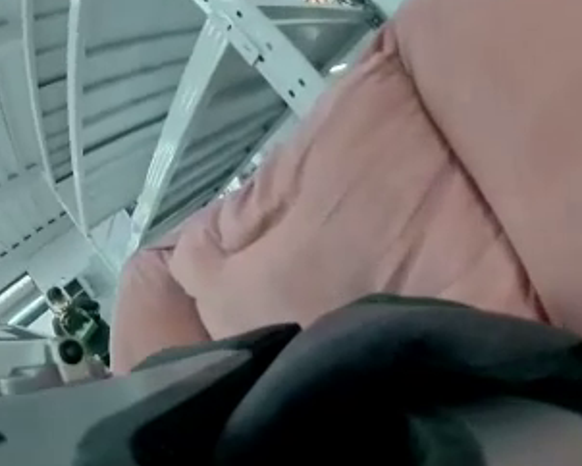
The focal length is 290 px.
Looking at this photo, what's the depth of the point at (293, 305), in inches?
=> Depth: 10.2 in.
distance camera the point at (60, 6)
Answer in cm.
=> It's 70.8 cm away.
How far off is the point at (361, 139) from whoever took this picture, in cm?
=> Close to 22.8 cm.
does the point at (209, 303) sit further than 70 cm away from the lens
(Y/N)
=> N
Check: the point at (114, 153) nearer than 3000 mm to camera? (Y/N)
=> Y
